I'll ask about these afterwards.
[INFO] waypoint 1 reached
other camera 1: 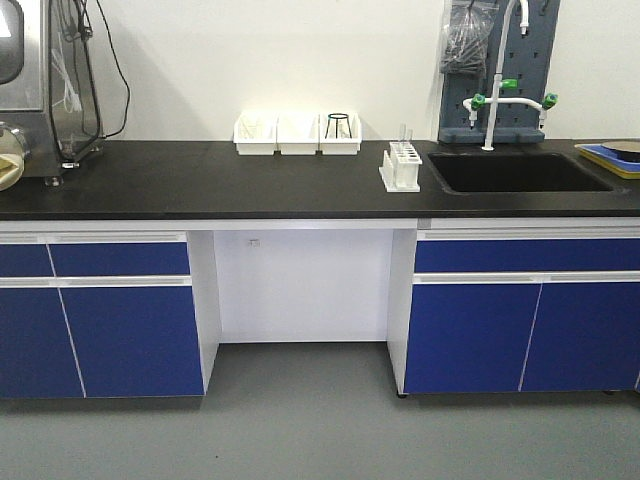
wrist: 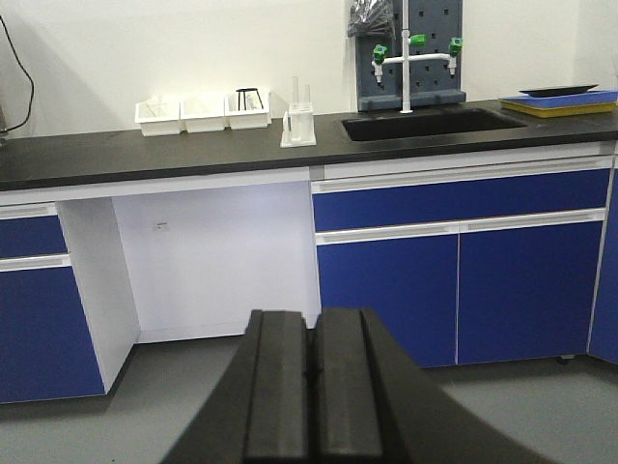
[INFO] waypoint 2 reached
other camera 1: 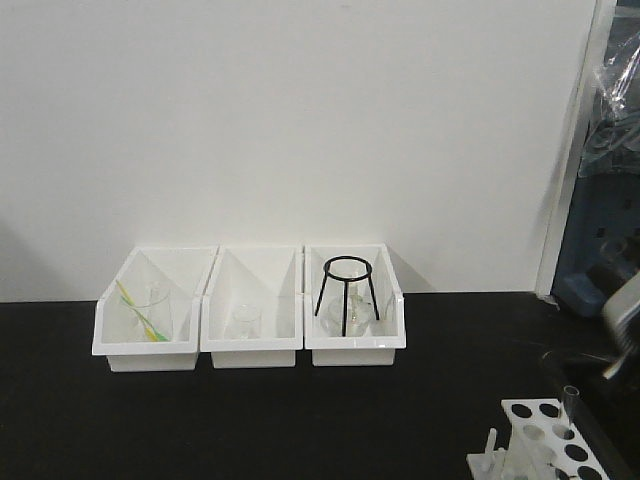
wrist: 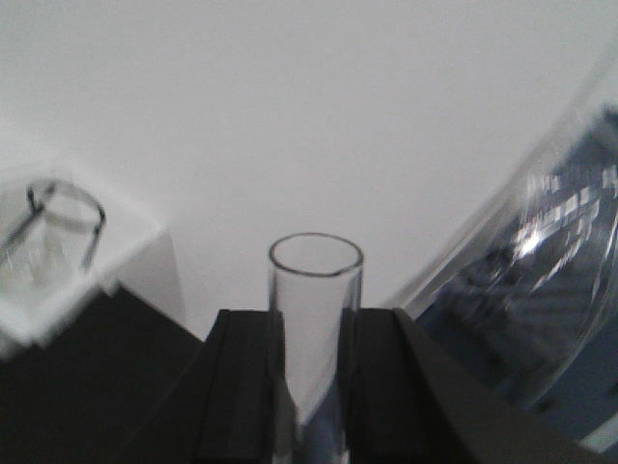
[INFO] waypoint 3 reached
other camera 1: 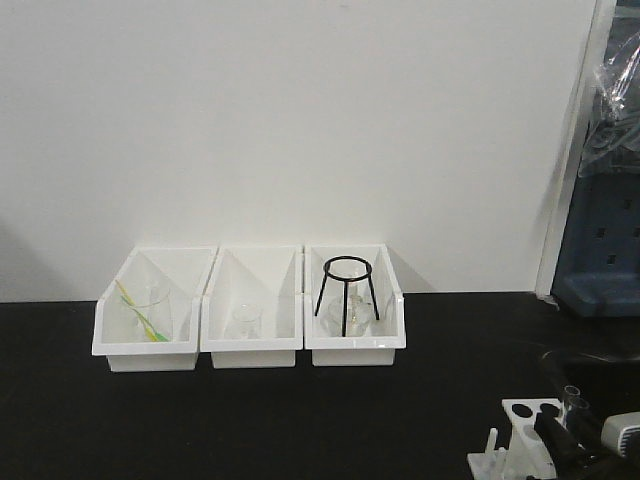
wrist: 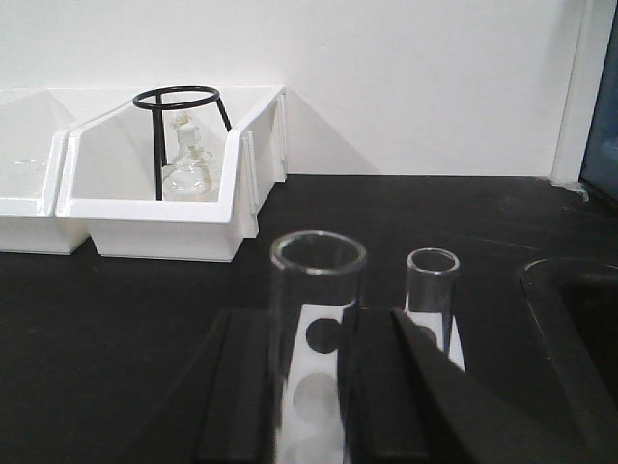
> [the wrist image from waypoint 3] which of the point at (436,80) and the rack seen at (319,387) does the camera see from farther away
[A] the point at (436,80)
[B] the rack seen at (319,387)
[A] the point at (436,80)
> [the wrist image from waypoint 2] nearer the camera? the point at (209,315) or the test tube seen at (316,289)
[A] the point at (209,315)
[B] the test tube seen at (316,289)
[B] the test tube seen at (316,289)
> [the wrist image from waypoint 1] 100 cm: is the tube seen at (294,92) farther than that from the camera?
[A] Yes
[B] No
[A] Yes
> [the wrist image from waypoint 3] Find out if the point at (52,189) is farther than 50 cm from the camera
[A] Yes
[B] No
[B] No
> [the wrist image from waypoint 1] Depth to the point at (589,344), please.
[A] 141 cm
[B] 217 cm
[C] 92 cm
[A] 141 cm
